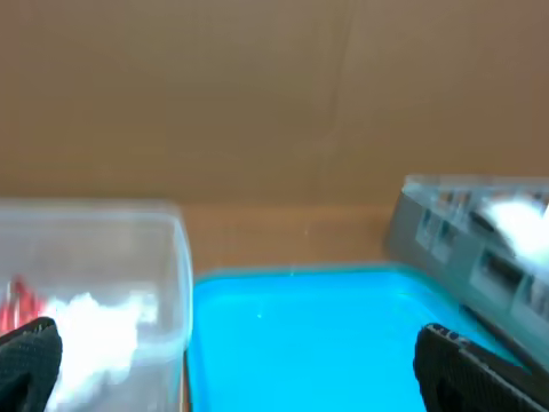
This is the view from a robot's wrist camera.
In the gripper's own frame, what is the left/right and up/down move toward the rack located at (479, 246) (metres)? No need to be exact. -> 0.26m to the right / 0.14m down.
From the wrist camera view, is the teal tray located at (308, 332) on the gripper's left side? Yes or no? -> No.
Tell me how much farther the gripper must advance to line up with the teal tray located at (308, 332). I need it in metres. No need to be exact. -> 0.22m.
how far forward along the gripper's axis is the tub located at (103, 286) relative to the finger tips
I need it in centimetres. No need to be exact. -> 25cm.
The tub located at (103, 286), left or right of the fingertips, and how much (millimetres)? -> 146mm to the left.
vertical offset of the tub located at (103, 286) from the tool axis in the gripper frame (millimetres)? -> 178mm down.
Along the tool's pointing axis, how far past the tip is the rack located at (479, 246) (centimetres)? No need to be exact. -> 27cm.
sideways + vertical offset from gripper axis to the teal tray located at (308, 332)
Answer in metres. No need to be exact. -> 0.07m to the right / 0.21m down.
